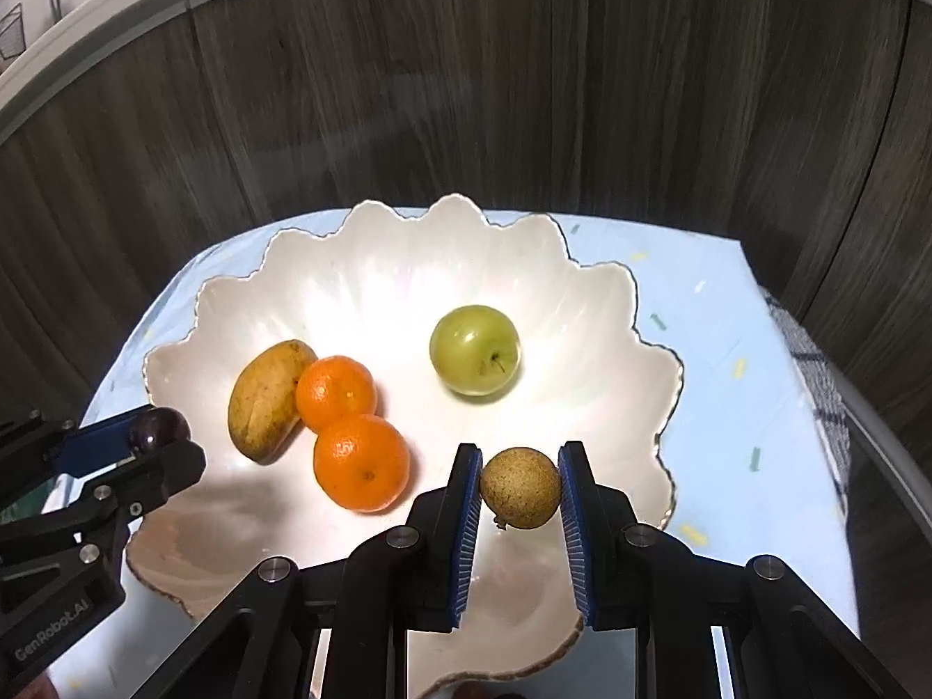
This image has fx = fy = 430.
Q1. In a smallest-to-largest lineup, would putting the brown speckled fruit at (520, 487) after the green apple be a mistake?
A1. yes

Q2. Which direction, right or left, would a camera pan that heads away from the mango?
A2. right

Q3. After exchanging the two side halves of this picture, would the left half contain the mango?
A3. no

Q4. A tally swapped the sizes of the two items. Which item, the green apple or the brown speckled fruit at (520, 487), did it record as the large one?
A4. the brown speckled fruit

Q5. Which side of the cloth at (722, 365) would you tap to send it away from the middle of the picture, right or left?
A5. left

